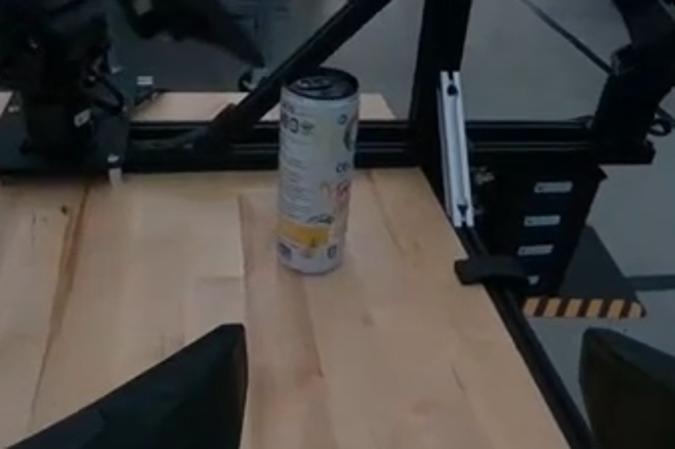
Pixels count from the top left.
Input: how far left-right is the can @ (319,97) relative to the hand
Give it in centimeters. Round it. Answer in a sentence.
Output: Centering the tool tip on the can @ (319,97) calls for a sideways translation of 5 cm to the left.
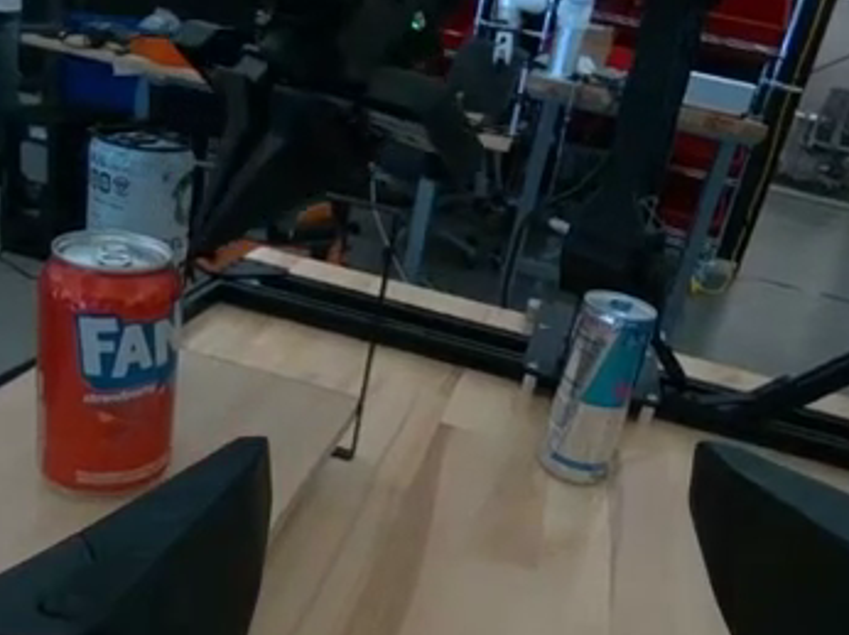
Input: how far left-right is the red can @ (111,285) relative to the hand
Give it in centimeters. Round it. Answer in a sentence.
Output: Centering the tool tip on the red can @ (111,285) calls for a sideways translation of 15 cm to the left.
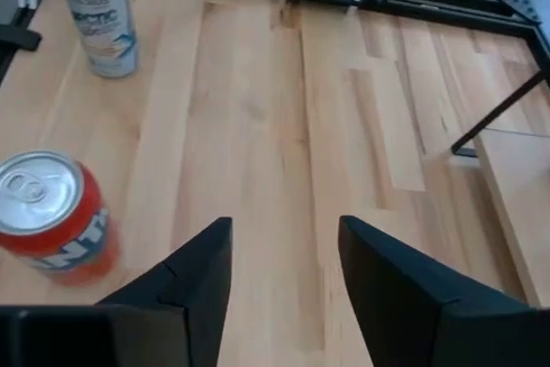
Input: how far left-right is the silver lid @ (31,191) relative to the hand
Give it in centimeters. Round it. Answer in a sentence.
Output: Centering the tool tip on the silver lid @ (31,191) calls for a sideways translation of 14 cm to the left.
